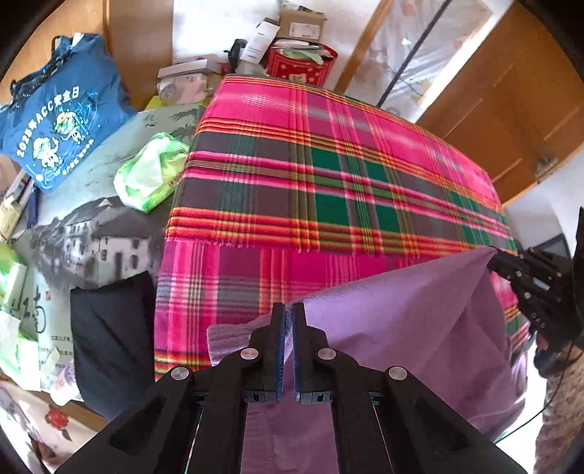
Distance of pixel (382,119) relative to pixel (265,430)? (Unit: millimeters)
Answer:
485 millimetres
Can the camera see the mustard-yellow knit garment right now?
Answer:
No
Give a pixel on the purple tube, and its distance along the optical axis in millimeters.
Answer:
I can't see the purple tube here.
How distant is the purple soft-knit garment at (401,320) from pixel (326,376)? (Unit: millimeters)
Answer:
118 millimetres
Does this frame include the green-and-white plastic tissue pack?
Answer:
Yes
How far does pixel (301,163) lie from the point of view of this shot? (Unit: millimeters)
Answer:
255 millimetres
